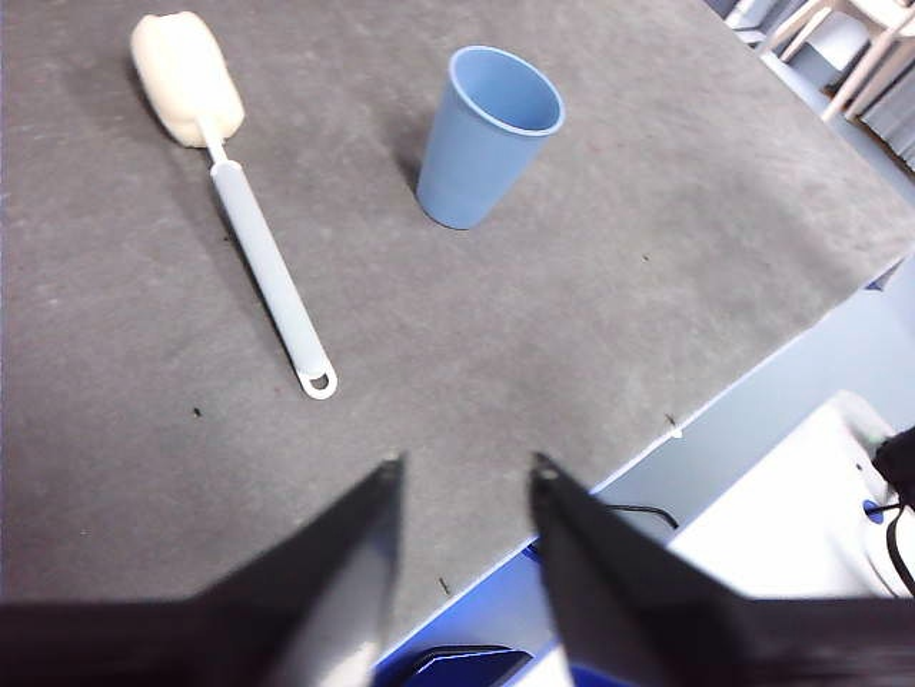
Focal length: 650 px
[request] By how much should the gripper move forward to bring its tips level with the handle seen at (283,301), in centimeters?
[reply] Approximately 25 centimeters
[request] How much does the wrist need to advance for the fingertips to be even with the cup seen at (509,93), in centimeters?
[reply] Approximately 39 centimeters
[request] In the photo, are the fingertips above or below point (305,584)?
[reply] Above
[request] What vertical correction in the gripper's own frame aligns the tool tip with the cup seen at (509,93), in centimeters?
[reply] Up 8 centimeters
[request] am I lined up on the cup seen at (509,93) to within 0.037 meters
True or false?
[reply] False
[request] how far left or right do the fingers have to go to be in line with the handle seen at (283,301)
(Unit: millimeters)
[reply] Left 108 millimeters
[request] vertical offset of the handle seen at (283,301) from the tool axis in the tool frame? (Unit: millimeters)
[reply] Down 38 millimeters
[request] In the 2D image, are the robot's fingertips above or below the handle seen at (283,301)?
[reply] Below
